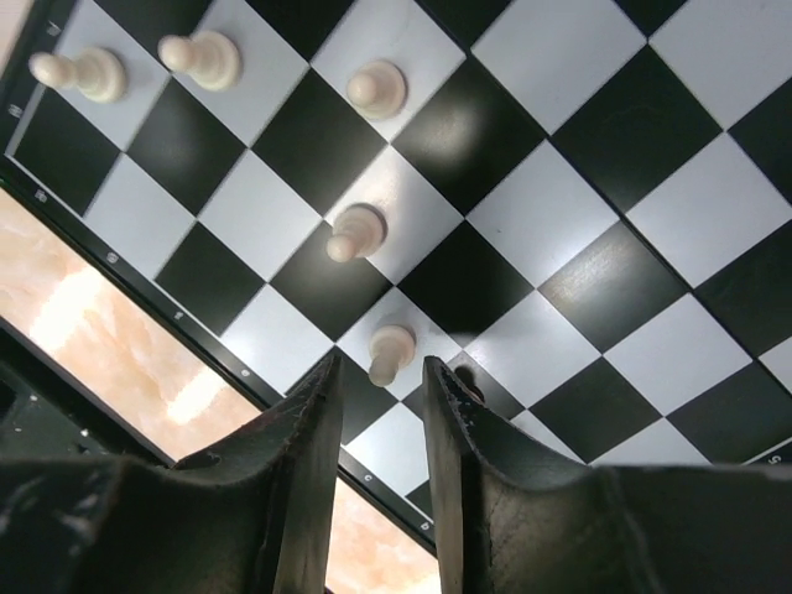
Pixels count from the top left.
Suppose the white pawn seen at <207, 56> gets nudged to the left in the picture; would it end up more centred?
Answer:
no
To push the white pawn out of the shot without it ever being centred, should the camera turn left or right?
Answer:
right
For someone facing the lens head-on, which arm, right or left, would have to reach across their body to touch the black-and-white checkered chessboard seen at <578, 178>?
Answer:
right
